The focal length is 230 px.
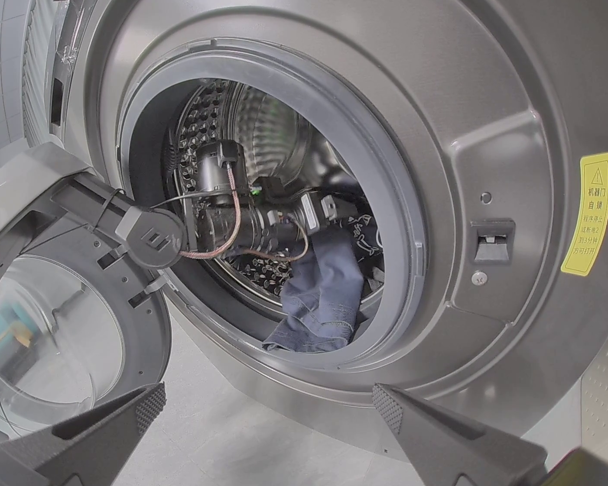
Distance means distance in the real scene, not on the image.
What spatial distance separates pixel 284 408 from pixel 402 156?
1.712 ft

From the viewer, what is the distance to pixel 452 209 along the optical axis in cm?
10.1

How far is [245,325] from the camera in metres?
0.302

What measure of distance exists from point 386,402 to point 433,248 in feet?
0.257

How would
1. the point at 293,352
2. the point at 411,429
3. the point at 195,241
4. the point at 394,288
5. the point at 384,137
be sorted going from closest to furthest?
1. the point at 411,429
2. the point at 384,137
3. the point at 394,288
4. the point at 195,241
5. the point at 293,352

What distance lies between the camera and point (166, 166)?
0.805 feet

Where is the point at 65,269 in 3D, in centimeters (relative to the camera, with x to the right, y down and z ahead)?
(-33.7, 2.7, 21.0)

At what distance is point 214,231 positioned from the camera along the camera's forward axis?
0.203m

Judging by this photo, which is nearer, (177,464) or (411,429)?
(411,429)

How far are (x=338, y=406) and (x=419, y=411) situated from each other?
0.865ft

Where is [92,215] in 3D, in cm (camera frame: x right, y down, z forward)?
(-19.6, -3.4, 15.7)

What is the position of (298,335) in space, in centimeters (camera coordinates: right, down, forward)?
(-0.4, 11.9, 27.6)

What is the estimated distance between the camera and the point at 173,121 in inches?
7.93

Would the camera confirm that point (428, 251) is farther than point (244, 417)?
No

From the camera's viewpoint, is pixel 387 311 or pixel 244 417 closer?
pixel 387 311

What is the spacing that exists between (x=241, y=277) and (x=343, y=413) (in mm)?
272

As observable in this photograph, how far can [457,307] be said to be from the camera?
123 mm

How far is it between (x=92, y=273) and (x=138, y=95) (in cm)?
25.9

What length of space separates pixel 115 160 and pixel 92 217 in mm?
96

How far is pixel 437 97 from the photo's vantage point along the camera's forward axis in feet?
0.265

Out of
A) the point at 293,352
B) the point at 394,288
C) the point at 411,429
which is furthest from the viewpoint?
the point at 293,352

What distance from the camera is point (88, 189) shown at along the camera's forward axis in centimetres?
15.8

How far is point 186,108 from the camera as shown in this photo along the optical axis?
207mm
